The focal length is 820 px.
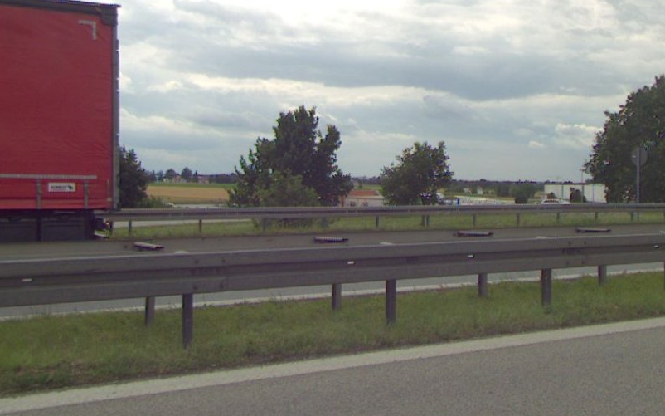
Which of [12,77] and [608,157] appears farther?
[608,157]

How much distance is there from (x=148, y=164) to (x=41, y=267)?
740 cm

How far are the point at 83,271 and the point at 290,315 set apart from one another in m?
2.13

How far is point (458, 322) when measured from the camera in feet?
23.3

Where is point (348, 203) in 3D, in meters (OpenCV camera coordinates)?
(0.48, -0.16, 25.10)

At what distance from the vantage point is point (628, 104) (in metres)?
61.6

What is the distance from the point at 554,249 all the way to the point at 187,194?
6.77m

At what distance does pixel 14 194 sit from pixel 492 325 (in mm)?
7792

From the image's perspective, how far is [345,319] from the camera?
22.8 ft

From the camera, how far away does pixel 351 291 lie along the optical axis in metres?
9.15

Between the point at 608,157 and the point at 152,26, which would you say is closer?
the point at 152,26

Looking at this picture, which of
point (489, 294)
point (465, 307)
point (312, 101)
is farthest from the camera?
point (312, 101)

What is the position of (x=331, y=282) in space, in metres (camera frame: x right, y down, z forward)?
(-0.02, 0.74, 8.47)

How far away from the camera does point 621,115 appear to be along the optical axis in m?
60.6

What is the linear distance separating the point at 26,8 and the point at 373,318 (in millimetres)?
7726

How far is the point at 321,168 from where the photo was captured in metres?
58.8

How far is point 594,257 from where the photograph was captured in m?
10.5

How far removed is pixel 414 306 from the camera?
7562mm

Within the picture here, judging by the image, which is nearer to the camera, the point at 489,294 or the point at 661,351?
the point at 661,351

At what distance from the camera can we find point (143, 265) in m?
6.00

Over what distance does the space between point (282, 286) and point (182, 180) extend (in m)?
4.44

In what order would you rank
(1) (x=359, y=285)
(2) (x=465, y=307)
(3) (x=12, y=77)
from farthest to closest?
1. (3) (x=12, y=77)
2. (1) (x=359, y=285)
3. (2) (x=465, y=307)

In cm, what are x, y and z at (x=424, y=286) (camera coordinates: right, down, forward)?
(96, 78, 858)
